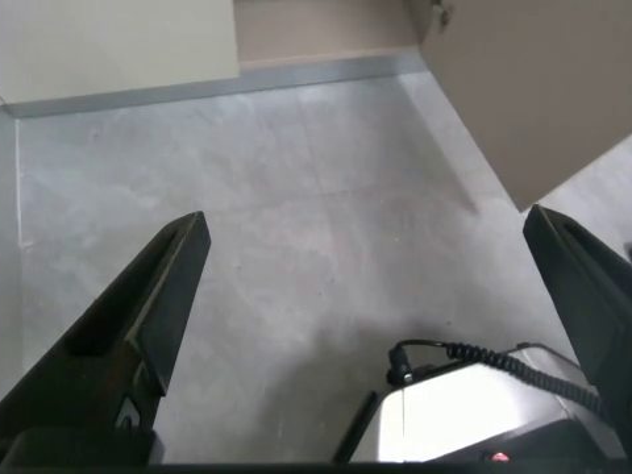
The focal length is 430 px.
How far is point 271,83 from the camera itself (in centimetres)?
91.6

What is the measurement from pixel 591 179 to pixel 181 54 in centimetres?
90.4

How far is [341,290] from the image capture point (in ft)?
2.63

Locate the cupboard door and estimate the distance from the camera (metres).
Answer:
(576, 91), 0.566 metres

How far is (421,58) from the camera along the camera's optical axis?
0.91 m

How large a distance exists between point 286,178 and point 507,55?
45.0 centimetres

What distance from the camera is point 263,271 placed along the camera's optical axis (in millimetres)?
798

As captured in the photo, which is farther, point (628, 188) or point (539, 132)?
point (628, 188)

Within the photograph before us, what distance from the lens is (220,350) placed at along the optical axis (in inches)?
29.30

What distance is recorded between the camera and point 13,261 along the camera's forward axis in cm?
73.5

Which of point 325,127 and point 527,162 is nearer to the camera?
point 527,162

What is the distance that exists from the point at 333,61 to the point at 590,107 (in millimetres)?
459

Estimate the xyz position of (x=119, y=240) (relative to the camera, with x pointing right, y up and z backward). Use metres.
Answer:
(-0.354, -0.006, -0.783)

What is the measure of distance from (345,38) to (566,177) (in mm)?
465

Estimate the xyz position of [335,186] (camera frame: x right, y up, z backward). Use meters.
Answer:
(0.039, 0.103, -0.875)

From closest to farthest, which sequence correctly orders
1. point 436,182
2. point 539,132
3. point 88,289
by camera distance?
point 539,132 → point 88,289 → point 436,182

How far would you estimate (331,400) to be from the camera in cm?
73.7

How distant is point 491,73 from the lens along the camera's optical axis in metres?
0.70
